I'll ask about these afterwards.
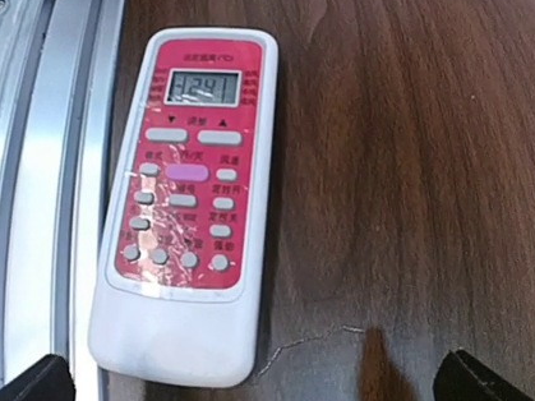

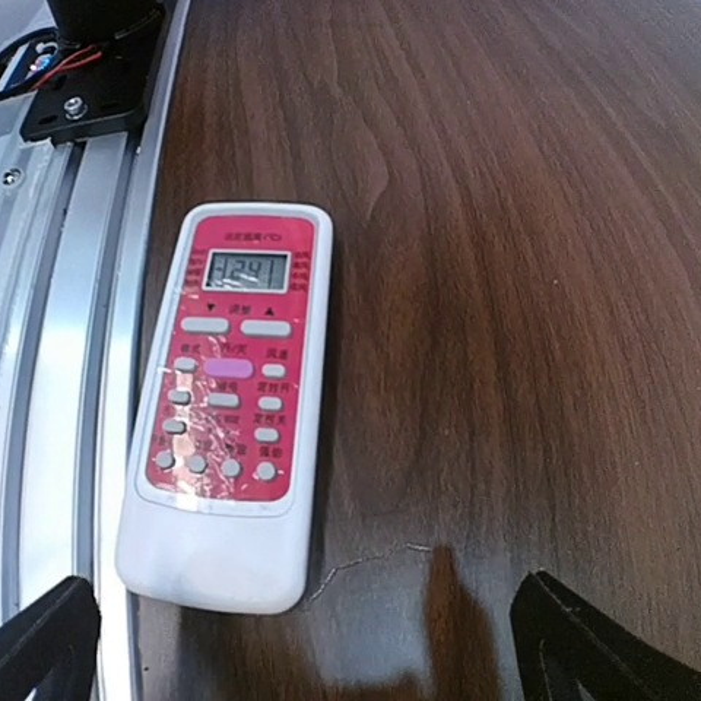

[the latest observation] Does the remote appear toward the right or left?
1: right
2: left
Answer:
2
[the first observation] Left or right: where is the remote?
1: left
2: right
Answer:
1
